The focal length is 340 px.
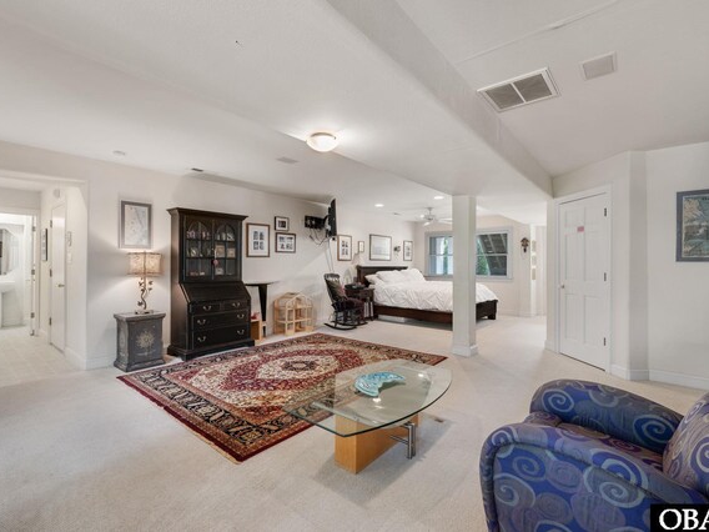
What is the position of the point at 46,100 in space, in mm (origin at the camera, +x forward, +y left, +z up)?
(2414, 2222, 1193)

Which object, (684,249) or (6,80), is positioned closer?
(6,80)

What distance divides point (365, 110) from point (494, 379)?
2990 millimetres

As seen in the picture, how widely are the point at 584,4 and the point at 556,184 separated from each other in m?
3.63

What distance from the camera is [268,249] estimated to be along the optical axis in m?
5.75

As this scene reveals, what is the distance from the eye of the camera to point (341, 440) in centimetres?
209

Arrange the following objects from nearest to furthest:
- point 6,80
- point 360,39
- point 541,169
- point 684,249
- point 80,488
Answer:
point 360,39
point 80,488
point 6,80
point 684,249
point 541,169

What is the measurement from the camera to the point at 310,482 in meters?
1.90

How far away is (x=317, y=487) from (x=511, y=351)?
3.75 m

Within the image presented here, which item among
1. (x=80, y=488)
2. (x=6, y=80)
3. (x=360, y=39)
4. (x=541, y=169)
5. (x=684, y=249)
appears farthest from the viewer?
(x=541, y=169)

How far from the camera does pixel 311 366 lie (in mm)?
3897

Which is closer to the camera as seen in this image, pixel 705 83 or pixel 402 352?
pixel 705 83

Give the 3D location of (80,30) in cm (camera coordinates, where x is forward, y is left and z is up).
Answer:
(136, 111, 96)

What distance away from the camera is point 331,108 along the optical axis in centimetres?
204

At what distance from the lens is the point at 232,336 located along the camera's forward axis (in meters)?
4.64

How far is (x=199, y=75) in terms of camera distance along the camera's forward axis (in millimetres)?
1701

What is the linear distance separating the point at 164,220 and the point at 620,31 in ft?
15.4

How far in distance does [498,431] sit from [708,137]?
3.89 m

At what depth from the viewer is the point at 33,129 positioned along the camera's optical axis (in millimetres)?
2903

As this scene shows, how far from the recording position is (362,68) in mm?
1606

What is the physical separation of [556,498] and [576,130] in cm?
308

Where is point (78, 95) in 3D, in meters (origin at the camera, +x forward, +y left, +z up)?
(2.35, 1.93, 1.19)

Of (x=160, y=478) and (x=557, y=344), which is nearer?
(x=160, y=478)
